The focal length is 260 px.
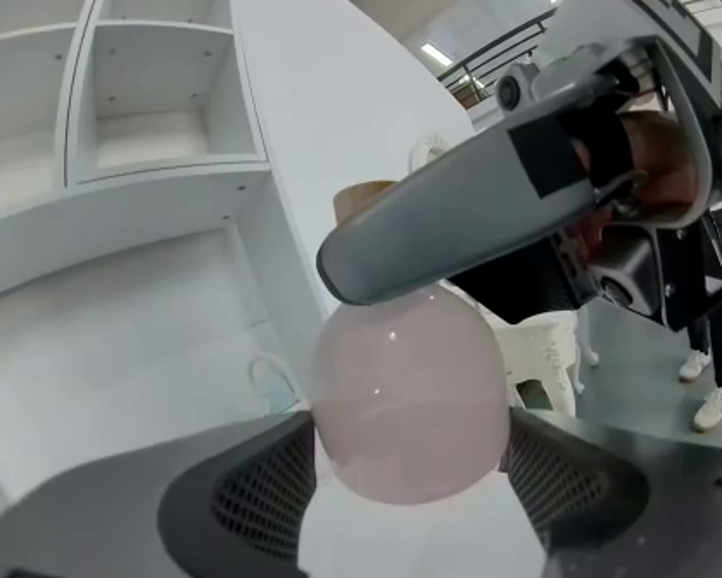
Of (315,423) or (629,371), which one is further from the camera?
(629,371)

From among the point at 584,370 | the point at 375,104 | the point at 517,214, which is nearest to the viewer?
the point at 517,214

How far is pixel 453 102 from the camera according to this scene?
1685 millimetres

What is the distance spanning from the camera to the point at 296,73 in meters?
0.763

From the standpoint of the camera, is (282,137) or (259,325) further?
(282,137)

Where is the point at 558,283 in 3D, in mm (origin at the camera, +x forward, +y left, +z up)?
(112, -102, 3)

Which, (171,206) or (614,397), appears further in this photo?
(614,397)

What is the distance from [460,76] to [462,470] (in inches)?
187.40

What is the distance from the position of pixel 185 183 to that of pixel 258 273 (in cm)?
26.0

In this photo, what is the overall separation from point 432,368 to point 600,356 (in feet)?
6.651

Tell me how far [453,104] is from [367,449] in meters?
2.282

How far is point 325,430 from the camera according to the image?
3.18 inches

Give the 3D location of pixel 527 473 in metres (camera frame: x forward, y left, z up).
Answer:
(0.059, -0.049, -0.057)

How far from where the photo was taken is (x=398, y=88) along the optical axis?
3.875 feet

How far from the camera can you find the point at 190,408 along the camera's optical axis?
47.4cm

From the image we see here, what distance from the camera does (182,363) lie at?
48.5cm

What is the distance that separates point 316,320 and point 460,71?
4.603 m

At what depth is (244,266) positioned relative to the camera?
1.964ft

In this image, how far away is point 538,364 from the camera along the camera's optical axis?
27.22 inches

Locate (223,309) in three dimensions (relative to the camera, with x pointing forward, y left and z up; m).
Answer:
(0.558, 0.304, -0.045)

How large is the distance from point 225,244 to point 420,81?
162.2 centimetres

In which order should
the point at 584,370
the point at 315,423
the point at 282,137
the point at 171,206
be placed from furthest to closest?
the point at 584,370 > the point at 282,137 > the point at 171,206 > the point at 315,423

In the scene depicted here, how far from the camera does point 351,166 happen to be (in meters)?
0.855
